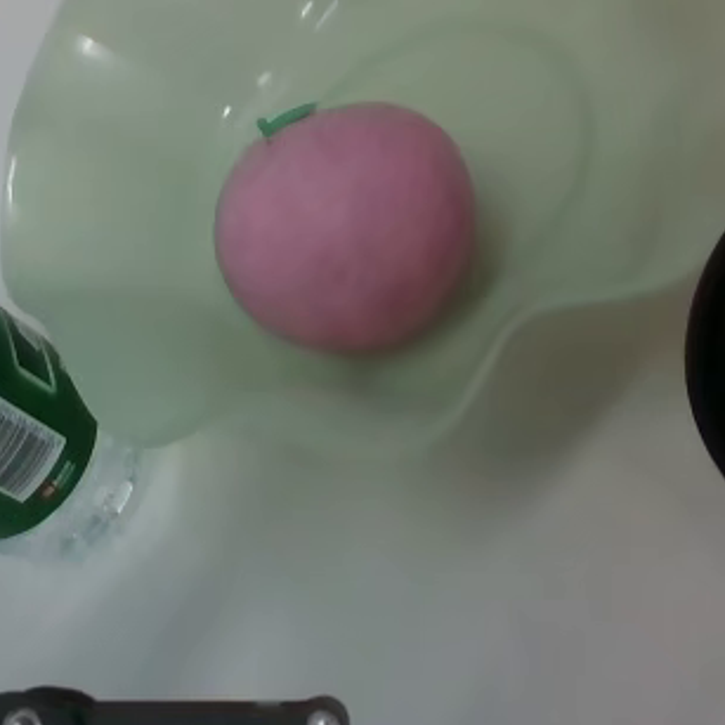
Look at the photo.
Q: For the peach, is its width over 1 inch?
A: Yes
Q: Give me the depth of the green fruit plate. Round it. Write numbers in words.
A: Fifteen inches
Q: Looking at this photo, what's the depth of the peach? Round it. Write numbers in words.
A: Thirteen inches
